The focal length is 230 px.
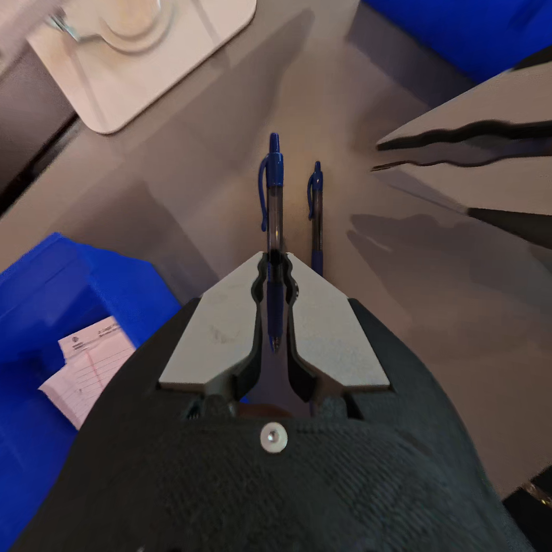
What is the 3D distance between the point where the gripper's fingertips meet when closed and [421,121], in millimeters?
114

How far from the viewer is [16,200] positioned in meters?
0.27

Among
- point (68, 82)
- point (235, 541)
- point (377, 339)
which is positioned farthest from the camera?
point (68, 82)

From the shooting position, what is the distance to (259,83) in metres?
0.24

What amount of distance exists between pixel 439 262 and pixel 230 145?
244 millimetres

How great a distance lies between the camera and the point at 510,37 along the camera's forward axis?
177mm

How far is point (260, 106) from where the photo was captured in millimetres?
241

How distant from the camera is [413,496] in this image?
42mm

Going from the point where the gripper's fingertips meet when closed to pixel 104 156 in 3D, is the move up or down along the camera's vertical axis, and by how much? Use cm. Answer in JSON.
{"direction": "up", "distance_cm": 11.7}

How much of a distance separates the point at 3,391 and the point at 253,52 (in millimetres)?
430

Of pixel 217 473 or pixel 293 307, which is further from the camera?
pixel 293 307

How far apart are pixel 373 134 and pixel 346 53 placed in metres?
0.09

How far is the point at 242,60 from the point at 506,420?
1.473 feet

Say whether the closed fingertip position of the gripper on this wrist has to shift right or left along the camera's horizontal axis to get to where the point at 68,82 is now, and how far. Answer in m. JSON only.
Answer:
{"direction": "left", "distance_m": 0.227}

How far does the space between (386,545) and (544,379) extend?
0.31 metres

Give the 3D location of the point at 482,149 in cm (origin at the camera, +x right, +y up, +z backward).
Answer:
(19.4, 11.9, -21.7)

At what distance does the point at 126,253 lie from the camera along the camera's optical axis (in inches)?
10.11

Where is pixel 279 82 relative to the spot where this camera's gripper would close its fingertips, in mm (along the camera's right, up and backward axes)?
(4, 185, -86)

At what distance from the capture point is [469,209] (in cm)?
12.1

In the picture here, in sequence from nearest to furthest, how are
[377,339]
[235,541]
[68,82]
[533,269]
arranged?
[235,541]
[377,339]
[533,269]
[68,82]

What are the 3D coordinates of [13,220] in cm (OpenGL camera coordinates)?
(-30.3, 6.4, -26.7)

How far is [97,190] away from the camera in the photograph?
0.26 m

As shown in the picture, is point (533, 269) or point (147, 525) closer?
point (147, 525)

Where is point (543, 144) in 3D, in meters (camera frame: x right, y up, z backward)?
(0.257, 0.126, -0.222)

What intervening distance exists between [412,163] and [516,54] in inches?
6.33

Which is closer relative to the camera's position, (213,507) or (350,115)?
(213,507)

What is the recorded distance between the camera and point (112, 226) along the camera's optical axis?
0.26 meters
